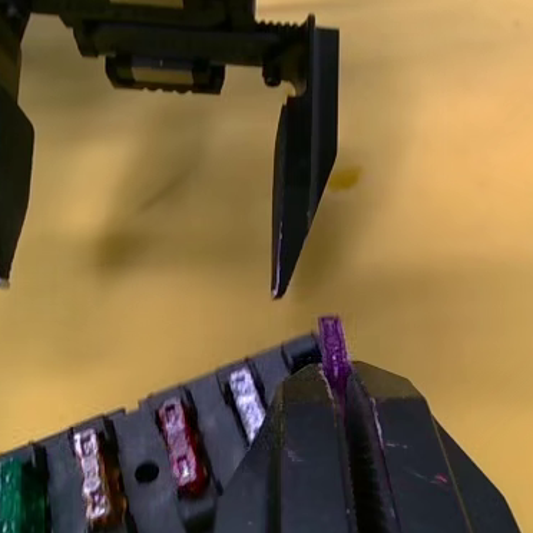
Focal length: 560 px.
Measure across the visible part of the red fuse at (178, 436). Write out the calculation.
Physical span ~ 2.2 cm
Edge pixels: (168, 399), (196, 496)
Apparent span = sqrt((196 - 168)**2 + (496 - 399)**2) = 101 px
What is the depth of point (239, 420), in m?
0.12
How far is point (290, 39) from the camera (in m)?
0.16
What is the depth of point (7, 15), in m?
0.16
